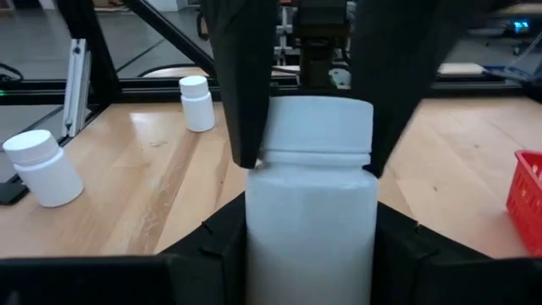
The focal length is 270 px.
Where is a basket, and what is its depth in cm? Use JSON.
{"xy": [523, 202], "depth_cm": 23.4}
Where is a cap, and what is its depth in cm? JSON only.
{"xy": [192, 84], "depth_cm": 35.6}
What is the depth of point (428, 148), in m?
0.346
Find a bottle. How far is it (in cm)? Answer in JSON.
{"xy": [311, 193], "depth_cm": 6.8}
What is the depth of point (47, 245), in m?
0.238
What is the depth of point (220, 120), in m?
0.417
